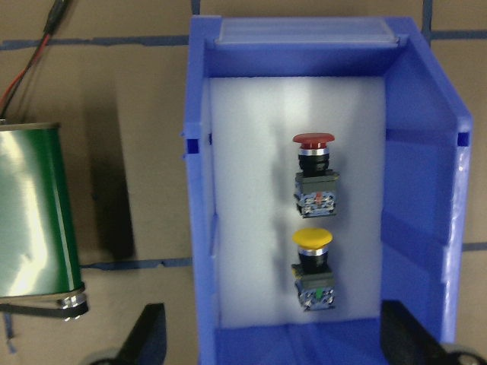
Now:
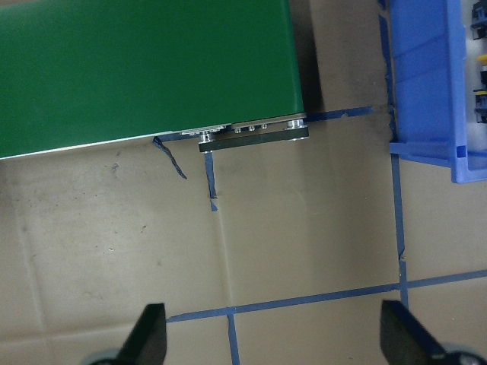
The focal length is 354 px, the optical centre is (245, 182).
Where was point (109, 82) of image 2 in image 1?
out of view
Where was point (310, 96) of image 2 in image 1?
[121, 243]
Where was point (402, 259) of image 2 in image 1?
out of view
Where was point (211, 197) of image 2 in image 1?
[10, 337]
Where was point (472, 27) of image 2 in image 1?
[295, 195]
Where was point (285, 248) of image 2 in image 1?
out of view
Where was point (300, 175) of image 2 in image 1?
[109, 323]
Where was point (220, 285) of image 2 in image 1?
out of view
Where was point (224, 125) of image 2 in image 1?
out of view
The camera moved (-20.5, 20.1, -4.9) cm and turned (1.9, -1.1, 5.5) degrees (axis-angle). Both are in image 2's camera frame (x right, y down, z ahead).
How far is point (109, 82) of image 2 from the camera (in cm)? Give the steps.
In image 1: out of view, so can't triangulate
Depth by eye ≈ 36.4 cm
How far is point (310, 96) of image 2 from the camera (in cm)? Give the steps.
In image 1: (121, 243)
Lens distortion: small
Corrected for the turn = (121, 243) rotated by (-1.9, 1.1, -5.5) degrees = (135, 266)
Disparity in x = 135 - 310 = -175 px
Pixels from centre = 135 - 245 = -110 px
Depth = (focal length · move right - pixels from centre · move ahead) / disparity = (354 · (-20.5) - (-110) · (-4.9)) / (-175) = (-7257 - 539) / (-175) = -7796 / (-175) = 44.5 cm
